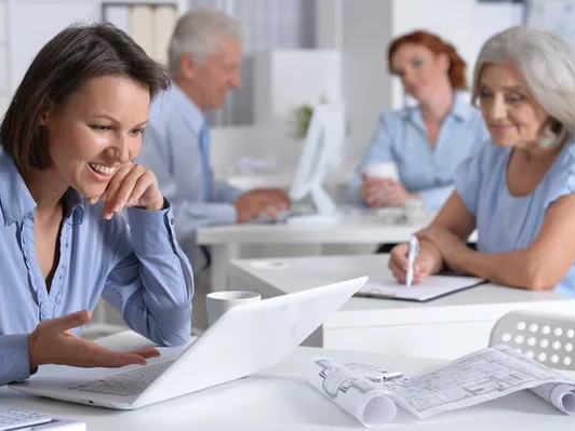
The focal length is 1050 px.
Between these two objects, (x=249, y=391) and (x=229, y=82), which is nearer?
(x=249, y=391)

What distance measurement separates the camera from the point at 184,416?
1494 mm

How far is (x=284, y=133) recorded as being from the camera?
22.0 feet

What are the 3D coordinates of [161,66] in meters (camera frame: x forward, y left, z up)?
(1.94, 0.23, 0.27)

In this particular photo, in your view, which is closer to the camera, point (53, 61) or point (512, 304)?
point (53, 61)

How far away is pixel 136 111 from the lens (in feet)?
5.93

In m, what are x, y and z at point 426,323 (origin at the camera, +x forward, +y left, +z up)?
(2.39, -0.32, -0.25)

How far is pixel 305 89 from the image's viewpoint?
671 centimetres

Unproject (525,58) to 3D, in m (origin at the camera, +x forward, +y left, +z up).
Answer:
(2.75, -0.62, 0.41)

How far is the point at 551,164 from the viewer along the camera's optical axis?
280 cm

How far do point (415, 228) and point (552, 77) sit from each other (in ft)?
3.58

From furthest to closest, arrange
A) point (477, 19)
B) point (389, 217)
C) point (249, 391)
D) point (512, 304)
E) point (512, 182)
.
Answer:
point (477, 19)
point (389, 217)
point (512, 182)
point (512, 304)
point (249, 391)

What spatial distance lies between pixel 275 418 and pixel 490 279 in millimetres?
1307

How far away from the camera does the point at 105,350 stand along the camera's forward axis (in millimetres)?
1603

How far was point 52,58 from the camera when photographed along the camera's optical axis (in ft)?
5.90

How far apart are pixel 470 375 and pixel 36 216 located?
82 cm

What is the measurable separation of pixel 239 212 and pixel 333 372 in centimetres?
228

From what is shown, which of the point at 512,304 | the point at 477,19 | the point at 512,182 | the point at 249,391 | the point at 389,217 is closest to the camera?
the point at 249,391

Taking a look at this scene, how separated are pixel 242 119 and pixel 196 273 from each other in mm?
2939

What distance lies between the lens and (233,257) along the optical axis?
12.2 feet

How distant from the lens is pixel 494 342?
2.04 metres

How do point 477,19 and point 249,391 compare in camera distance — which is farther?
point 477,19

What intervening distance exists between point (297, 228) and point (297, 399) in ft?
6.98
